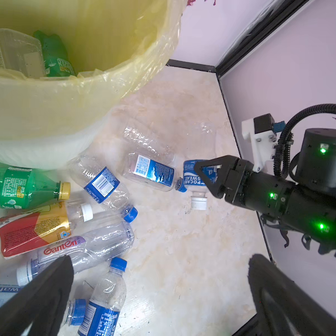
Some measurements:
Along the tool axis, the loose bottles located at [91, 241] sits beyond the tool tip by 17cm.
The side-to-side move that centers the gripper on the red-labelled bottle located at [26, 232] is 19cm to the left.
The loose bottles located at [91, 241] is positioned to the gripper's left.
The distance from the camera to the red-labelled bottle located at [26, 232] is 28cm.
